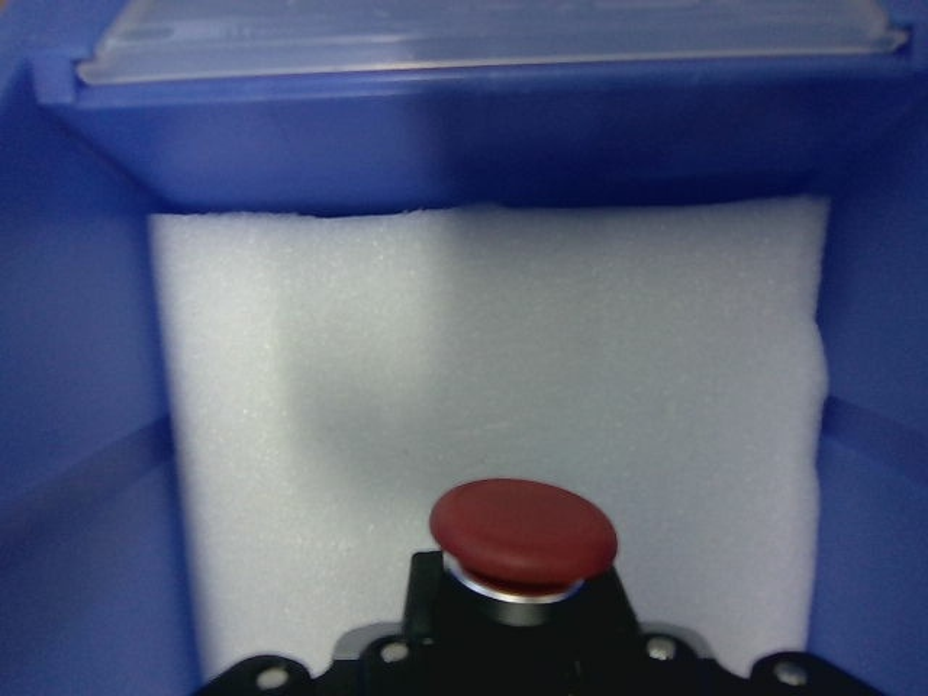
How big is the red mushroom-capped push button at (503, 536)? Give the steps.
Physical size ≈ 3.4 cm
Edges: (435, 536), (616, 536)
Apparent size = 616 - 435 = 181 px
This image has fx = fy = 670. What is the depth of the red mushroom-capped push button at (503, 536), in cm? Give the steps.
Distance = focal length · physical size / apparent size = 670 · 3.4 / 181 = 12.6 cm
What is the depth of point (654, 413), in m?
0.177
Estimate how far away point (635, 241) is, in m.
0.170
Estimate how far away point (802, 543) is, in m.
0.183
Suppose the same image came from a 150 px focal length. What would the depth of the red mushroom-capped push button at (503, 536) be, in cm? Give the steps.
Distance = focal length · physical size / apparent size = 150 · 3.4 / 181 = 2.8 cm
